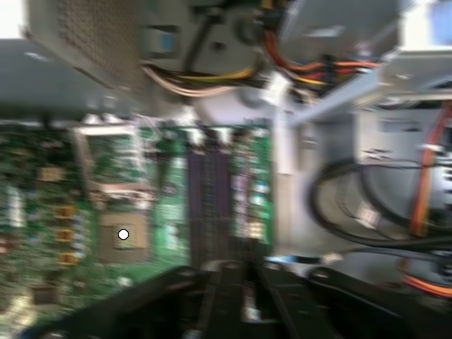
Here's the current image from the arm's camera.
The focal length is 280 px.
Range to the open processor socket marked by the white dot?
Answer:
0.221 m.
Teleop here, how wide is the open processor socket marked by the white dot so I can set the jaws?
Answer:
0.039 m.
